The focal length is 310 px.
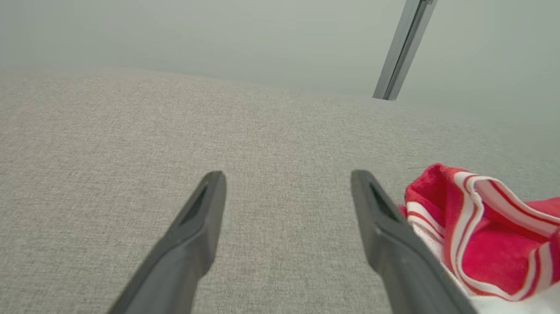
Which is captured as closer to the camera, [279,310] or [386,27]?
[279,310]

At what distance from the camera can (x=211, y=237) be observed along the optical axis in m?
0.085

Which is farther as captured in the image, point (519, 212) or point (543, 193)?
point (543, 193)

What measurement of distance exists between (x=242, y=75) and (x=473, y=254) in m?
0.625

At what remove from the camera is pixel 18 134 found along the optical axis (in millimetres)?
271

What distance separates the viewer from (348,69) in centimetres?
72.9

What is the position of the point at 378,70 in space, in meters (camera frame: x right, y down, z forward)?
(0.235, -0.205, 0.733)

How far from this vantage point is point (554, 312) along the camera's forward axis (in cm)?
15.7

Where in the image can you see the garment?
[528,245]

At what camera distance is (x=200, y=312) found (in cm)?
16.8

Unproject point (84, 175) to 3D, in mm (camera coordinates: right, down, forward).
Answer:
(-144, 14, 237)

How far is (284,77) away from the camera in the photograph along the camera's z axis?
736 millimetres

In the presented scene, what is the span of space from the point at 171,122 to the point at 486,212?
0.276 metres

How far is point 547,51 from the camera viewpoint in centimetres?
69.4

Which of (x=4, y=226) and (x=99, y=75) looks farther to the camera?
(x=99, y=75)

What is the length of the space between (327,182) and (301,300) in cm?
10.7

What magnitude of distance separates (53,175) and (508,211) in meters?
0.325

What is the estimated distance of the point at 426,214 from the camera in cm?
20.7
